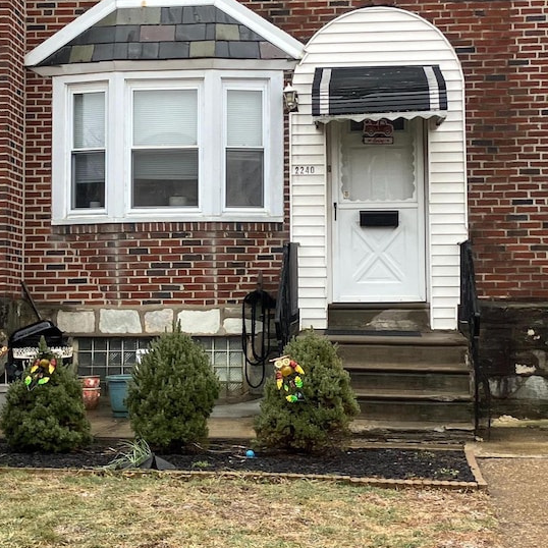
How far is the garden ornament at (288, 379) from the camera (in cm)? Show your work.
Opposite edges: (287, 355), (292, 403)
True size ≈ 36.9 cm
Size in the image = √((292 − 287)² + (403 − 355)²) = 48 px
Focal length ≈ 1110 px
Distance = focal length × true size / size in the image = 1110 × 36.9 / 48 = 853.3 cm
